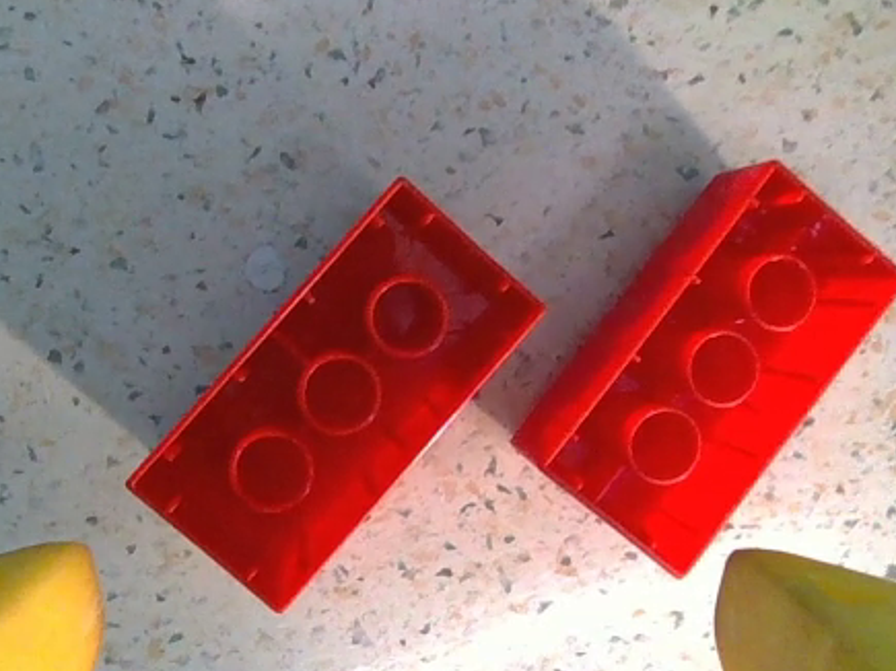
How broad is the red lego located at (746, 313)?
0.035 m.
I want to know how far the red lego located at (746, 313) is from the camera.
0.132 m.
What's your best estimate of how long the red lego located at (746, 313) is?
0.062 m.
